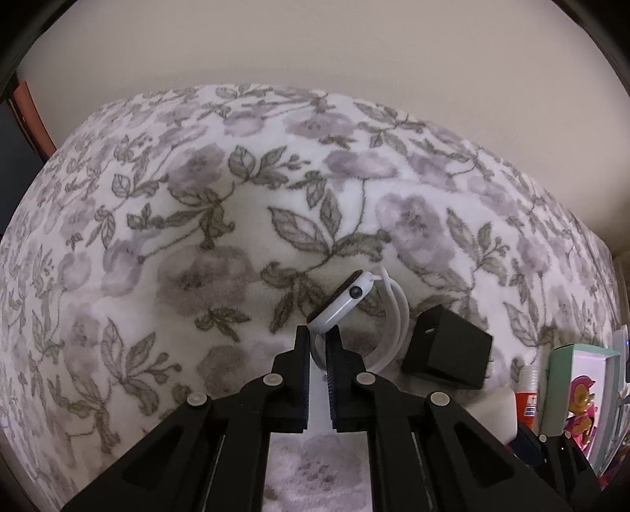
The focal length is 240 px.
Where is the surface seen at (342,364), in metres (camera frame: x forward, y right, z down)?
(0.090, 0.011, 0.037)

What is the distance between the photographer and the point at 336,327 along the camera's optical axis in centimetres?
11.9

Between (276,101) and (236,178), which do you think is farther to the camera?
(276,101)

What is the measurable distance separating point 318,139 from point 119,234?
0.699 feet

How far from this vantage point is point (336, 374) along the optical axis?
83 millimetres

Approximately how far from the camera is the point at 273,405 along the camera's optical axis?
70 mm

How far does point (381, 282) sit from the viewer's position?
0.443ft

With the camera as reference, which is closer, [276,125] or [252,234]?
[252,234]

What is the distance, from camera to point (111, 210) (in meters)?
0.18

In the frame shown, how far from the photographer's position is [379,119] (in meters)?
0.24

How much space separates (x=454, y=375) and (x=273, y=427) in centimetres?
10.5

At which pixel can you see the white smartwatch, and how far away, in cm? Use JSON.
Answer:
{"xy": [340, 307], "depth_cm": 11.3}

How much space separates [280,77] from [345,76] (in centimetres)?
9.7

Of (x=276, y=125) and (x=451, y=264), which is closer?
(x=451, y=264)

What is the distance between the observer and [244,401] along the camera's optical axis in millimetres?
67

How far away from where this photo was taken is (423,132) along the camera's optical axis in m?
0.24

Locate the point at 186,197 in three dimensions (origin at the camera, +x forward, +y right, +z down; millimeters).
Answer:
(183, -111, -64)

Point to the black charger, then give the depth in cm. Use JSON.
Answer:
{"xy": [447, 351], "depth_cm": 11.5}

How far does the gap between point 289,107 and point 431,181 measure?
0.19 meters
